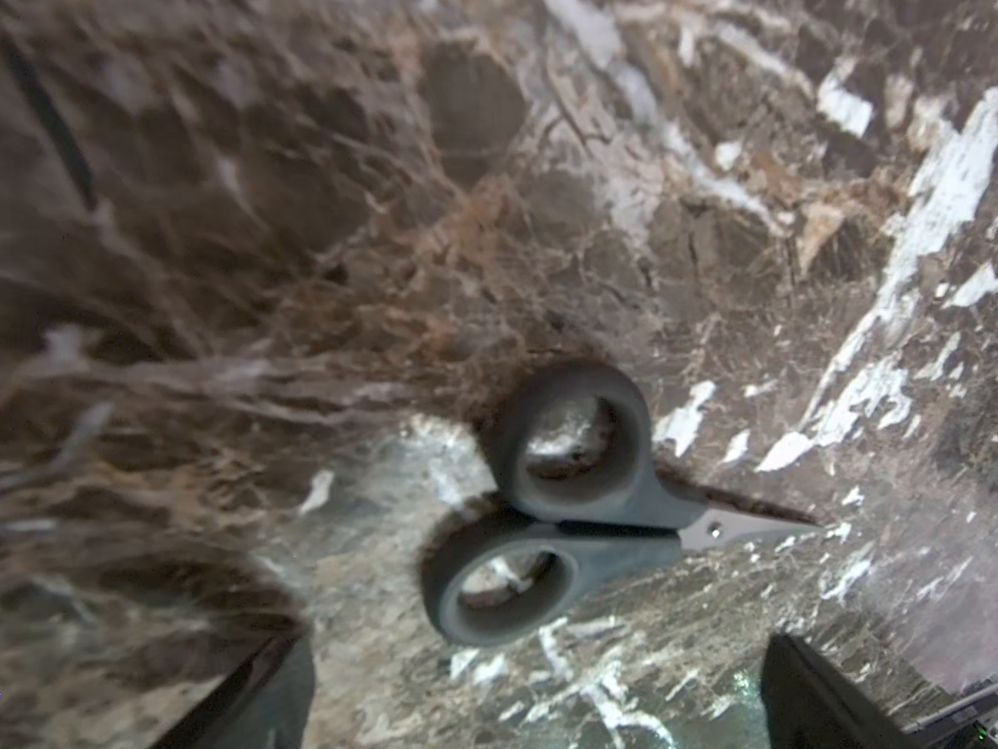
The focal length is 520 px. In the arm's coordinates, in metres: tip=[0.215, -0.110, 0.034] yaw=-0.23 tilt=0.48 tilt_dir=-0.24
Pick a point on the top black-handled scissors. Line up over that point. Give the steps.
Top black-handled scissors: pixel (605, 520)
Where the gripper would land: (486, 569)
Gap right in the picture ≈ 0.024 m
Gap up in the picture ≈ 0.011 m
Picture right, in the arm's axes = (cos(yaw), sin(yaw)) = (cos(-0.23), sin(-0.23)) = (0.974, -0.228)
Picture up, in the arm's axes = (-sin(yaw), cos(yaw)) = (0.228, 0.974)
Move = gap right × picture right + gap up × picture up = 0.024 × (0.974, -0.228) + 0.011 × (0.228, 0.974) = (0.026, 0.005) m
New position = tip + move = (0.215, -0.110) + (0.026, 0.005) = (0.241, -0.105) m
Distance to move = √(0.026² + 0.005²) = 0.026 m
Already lined up (within 0.02 m)? 0.026 ≥ 0.02, so no
